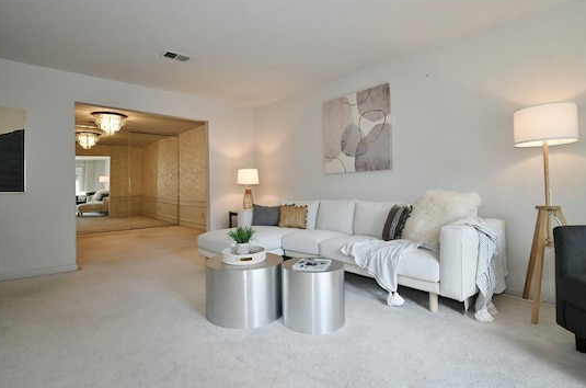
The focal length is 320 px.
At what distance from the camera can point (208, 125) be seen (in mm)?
5201

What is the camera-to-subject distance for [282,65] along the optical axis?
3.77 meters

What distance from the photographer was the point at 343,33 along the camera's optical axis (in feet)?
9.91

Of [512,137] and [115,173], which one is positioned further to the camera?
[115,173]

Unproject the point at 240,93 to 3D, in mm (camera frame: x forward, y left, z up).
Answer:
(4884, 819, 1562)

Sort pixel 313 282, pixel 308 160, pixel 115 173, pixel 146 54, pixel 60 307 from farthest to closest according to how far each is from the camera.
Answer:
pixel 115 173
pixel 308 160
pixel 146 54
pixel 60 307
pixel 313 282

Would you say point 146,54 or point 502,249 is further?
point 146,54

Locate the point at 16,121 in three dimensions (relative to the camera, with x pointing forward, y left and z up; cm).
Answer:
(355, 316, 84)

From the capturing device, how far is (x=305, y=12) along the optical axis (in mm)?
2623

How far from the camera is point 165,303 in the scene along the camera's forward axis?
2.74 metres

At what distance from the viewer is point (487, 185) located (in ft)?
10.1

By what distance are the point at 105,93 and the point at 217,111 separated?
1678mm

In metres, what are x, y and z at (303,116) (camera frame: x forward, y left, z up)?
(4.87, -0.17, 1.19)

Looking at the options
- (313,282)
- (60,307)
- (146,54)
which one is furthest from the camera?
(146,54)

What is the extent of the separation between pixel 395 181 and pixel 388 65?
4.55ft

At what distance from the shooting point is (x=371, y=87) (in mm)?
3941

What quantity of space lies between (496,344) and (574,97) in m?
2.08

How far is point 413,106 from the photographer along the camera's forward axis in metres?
3.59

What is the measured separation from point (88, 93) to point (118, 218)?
3.80m

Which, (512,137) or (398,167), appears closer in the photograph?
(512,137)

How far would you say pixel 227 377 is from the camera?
168cm

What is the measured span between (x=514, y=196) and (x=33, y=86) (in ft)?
17.3

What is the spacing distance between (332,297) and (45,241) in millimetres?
3582
